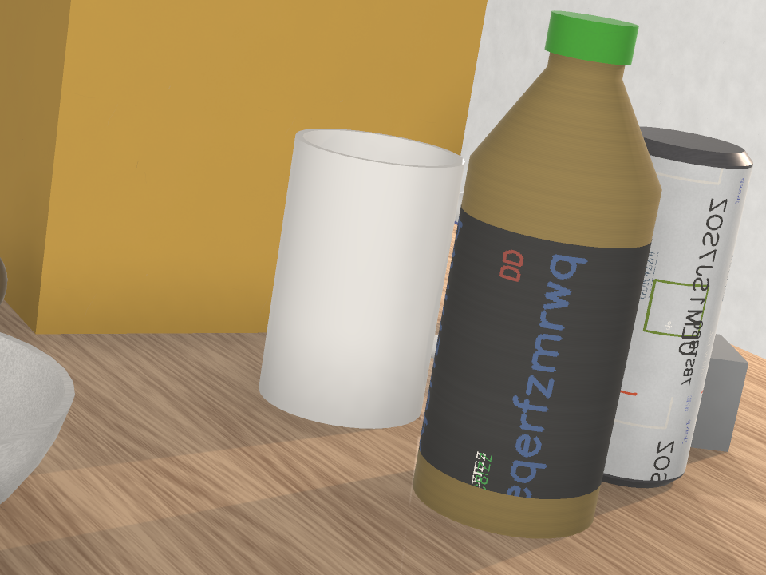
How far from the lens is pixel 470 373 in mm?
534

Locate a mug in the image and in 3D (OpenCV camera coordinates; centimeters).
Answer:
(360, 277), at (-0.9, -0.4, 60.4)

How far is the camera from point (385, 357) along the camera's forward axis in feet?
2.019

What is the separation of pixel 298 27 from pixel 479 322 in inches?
8.40

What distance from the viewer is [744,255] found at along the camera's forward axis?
425.4cm

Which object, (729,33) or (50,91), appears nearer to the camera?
(50,91)

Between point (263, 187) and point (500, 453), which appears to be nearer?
point (500, 453)

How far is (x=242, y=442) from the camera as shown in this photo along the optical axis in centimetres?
58.6

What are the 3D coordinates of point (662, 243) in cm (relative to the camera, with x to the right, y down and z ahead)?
(10.4, -1.6, 57.7)

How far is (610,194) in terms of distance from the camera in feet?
1.679

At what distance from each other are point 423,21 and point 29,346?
0.936 feet

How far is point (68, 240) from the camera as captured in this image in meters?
0.665

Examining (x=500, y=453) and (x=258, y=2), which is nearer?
(x=500, y=453)

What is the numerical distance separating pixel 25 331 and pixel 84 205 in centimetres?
6.1

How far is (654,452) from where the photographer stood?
0.598m

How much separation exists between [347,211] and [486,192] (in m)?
0.089

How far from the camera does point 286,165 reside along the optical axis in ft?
2.311

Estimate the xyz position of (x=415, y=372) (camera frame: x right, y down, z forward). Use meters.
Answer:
(0.013, 0.034, 0.629)
